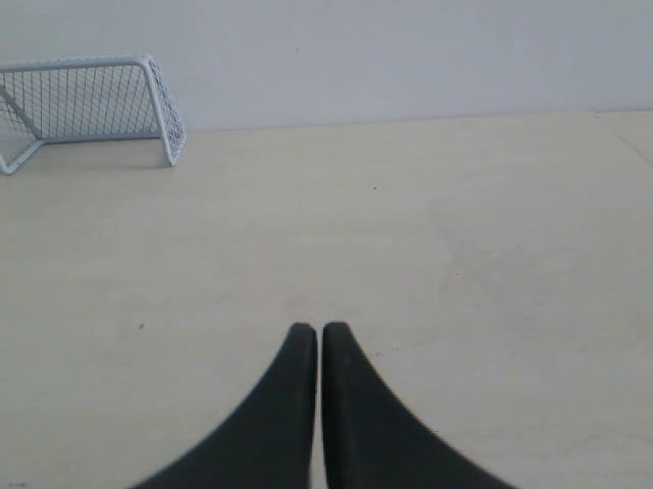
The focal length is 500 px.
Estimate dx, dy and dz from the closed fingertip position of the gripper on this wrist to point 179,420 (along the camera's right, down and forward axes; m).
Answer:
(-0.090, 0.091, 0.196)

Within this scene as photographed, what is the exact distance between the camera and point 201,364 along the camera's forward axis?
35.2cm

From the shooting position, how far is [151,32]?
59.8cm

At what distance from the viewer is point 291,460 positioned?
0.211 feet

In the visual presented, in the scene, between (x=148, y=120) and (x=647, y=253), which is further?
(x=148, y=120)

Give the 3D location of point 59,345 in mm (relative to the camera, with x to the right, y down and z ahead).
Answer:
(-195, 90, 373)

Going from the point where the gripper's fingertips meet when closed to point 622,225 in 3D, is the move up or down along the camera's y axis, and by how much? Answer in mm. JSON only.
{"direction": "up", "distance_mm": 30}

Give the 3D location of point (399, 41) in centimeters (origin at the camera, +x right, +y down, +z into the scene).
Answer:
(9.0, -22.0, 60.9)

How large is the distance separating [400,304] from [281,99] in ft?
1.187

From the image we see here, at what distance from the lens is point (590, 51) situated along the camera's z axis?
62.1 cm

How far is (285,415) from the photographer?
77 millimetres

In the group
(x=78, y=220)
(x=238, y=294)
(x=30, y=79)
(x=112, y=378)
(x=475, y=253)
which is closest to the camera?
(x=112, y=378)

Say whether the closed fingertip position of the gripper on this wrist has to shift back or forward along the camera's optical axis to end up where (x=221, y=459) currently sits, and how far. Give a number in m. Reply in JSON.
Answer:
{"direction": "back", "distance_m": 0.056}

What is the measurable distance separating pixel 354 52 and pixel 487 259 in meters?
0.320

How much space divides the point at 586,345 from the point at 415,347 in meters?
0.116

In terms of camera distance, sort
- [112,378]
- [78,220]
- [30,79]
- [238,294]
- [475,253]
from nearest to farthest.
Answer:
[112,378]
[238,294]
[475,253]
[78,220]
[30,79]

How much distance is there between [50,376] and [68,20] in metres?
0.431

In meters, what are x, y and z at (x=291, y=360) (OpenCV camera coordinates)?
(-0.006, 0.026, 0.095)

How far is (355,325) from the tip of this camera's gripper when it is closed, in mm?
259

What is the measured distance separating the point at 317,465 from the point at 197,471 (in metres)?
0.047

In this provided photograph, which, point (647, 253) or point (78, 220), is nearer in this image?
point (647, 253)

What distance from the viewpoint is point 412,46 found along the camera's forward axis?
613 mm

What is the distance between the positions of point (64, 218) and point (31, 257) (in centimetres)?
6.3

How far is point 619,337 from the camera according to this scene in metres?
0.354

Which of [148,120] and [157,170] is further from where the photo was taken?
[148,120]

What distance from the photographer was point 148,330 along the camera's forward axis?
1.252ft

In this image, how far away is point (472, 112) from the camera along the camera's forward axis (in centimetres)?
66.6
